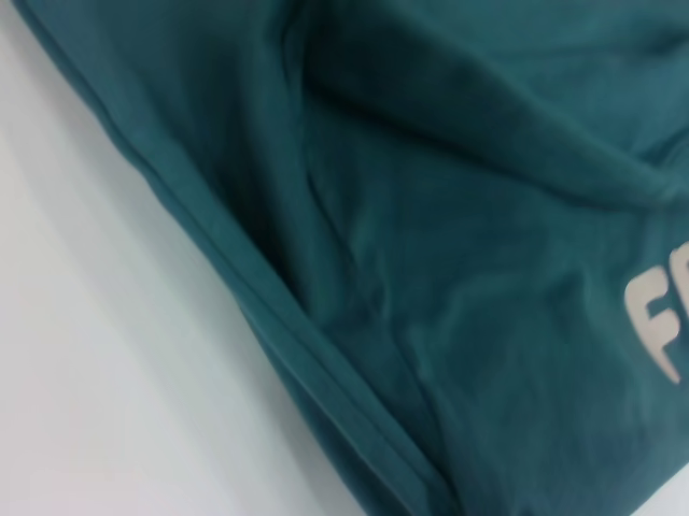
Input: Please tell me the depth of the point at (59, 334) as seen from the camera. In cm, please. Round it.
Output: 18 cm
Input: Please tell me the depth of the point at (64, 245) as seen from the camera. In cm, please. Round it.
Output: 19 cm
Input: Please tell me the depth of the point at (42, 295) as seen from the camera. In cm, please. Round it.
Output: 18 cm
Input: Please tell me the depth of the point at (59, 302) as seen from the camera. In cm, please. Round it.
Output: 18 cm
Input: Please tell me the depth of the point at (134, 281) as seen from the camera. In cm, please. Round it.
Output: 19 cm
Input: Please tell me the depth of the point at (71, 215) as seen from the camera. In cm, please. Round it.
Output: 19 cm
